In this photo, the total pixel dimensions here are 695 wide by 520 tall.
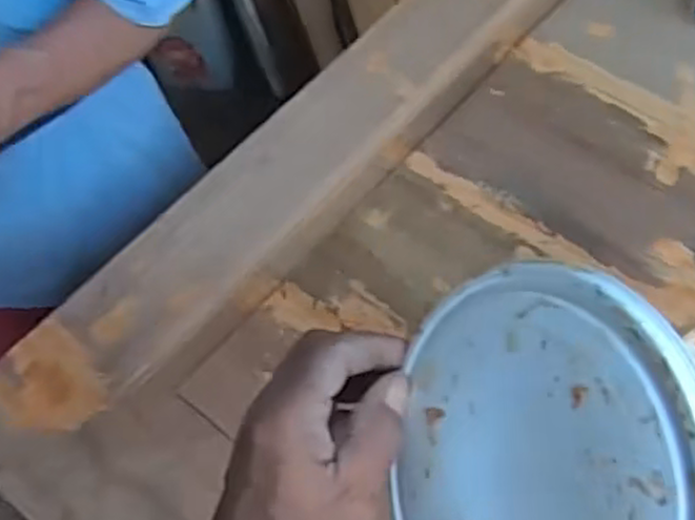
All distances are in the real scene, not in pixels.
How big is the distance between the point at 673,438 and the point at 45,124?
66.5cm

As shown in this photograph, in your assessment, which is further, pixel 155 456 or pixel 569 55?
pixel 569 55

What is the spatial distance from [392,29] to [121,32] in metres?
0.273

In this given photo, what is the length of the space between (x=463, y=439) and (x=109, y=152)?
59.2 cm

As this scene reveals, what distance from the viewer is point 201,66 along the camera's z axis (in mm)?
2033

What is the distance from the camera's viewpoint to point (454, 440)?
0.327m

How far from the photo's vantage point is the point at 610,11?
30.72 inches

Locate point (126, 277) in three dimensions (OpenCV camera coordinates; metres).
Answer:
(-0.186, 0.016, 0.691)

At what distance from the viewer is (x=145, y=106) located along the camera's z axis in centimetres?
83.1

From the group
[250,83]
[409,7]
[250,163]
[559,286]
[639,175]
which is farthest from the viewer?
[250,83]

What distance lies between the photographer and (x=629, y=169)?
2.215 ft

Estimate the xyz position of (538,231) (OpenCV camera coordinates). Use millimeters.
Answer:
(168, -24, 654)

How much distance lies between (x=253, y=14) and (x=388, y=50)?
3.764ft

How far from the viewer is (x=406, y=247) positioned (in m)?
0.677

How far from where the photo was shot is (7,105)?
0.611 meters

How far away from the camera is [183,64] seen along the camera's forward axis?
204.4 cm

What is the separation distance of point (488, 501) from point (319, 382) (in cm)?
8.9

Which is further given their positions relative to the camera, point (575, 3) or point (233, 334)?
point (575, 3)

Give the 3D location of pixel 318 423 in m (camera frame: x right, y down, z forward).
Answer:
(-0.011, 0.071, 0.332)

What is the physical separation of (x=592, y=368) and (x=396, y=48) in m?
0.594

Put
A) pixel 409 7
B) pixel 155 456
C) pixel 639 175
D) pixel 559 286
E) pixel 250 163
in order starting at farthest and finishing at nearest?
pixel 409 7
pixel 250 163
pixel 639 175
pixel 155 456
pixel 559 286

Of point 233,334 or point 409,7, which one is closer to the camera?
point 233,334

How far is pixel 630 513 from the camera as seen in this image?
0.818 feet
